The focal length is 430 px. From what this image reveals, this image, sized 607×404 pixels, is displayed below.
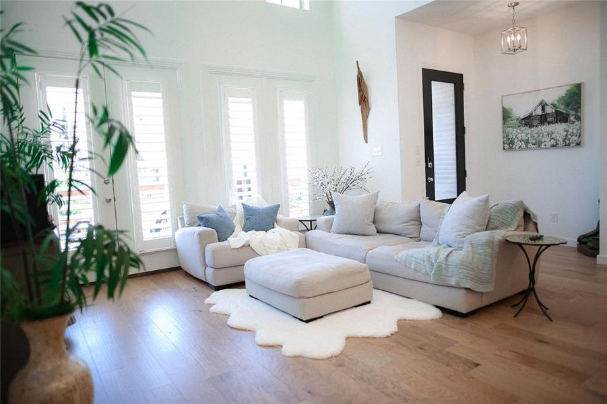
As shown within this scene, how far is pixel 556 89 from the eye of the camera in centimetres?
517

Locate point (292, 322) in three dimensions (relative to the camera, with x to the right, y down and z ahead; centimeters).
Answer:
(-8, 88, 311)

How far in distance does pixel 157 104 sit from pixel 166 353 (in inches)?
120

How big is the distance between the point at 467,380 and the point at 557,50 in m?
4.59

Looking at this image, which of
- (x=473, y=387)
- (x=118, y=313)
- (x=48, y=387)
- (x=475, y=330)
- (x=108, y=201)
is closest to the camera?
(x=48, y=387)

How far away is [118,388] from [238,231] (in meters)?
2.47

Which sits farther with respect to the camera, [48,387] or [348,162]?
[348,162]

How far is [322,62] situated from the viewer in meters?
6.05

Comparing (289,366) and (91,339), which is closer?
(289,366)

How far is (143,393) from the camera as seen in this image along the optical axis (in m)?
2.25

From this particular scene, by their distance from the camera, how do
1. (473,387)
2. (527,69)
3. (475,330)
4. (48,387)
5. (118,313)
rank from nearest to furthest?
(48,387), (473,387), (475,330), (118,313), (527,69)

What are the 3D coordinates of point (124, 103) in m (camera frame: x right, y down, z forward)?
(-1.95, -1.08, 4.66)

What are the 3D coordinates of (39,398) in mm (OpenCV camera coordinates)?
(-1018, 757, 1646)

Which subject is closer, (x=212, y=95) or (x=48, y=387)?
(x=48, y=387)

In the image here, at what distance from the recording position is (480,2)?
4.76 metres

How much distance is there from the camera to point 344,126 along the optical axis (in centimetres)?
612

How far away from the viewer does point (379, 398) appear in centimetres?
209

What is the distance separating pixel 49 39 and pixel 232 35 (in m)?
1.99

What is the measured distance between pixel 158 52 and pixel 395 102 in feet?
9.30

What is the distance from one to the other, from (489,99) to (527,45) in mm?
816

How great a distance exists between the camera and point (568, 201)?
5207mm

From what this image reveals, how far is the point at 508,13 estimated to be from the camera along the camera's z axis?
5172 millimetres

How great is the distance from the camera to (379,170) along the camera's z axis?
5590 mm
